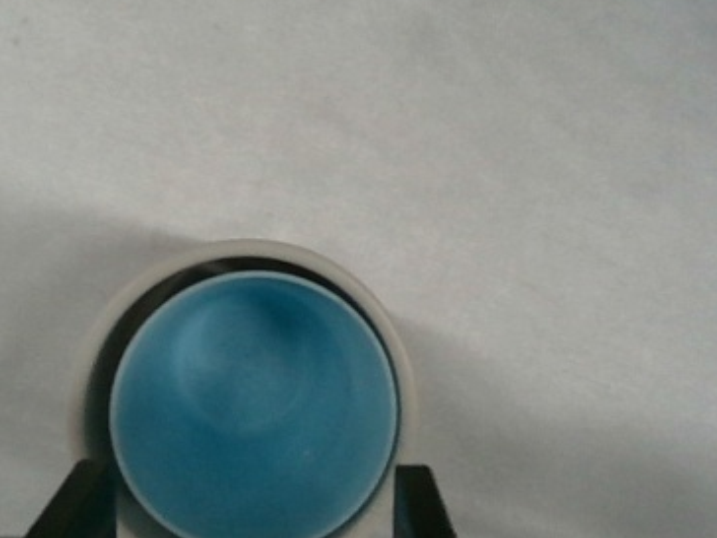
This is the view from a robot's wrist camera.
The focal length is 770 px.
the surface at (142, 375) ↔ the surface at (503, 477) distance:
0.164 m
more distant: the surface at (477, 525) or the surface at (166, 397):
the surface at (477, 525)
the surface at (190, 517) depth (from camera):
0.205 m
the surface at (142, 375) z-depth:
0.204 m
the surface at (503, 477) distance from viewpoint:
0.308 m
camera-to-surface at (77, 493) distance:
0.140 m
